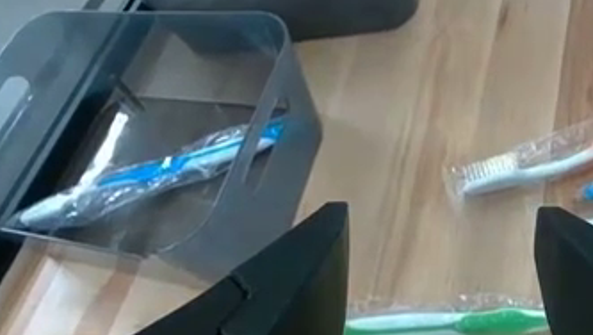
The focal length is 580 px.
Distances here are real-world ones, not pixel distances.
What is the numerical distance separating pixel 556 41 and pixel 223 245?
0.227 m

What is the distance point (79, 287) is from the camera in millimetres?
372

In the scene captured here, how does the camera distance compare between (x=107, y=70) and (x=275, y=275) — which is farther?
(x=107, y=70)

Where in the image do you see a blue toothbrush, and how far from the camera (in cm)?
(164, 168), 37.0 cm

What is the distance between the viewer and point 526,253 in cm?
27.4

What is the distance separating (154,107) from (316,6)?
13.8 cm

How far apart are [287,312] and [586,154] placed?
26.5 centimetres

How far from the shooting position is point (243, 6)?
1.276 ft

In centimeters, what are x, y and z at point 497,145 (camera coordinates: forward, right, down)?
(31.0, 11.3, -1.2)

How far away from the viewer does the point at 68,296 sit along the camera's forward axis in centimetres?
37.2

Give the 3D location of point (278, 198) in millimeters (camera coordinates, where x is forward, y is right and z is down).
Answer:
(321, -8, 17)

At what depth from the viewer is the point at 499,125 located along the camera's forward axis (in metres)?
0.316

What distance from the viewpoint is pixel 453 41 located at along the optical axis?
360mm

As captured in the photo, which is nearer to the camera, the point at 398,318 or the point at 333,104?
the point at 398,318

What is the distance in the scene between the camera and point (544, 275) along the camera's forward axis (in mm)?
96

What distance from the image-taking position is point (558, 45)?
0.329 metres

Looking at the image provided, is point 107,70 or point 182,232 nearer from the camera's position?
point 182,232

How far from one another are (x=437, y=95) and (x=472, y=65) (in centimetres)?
3.1
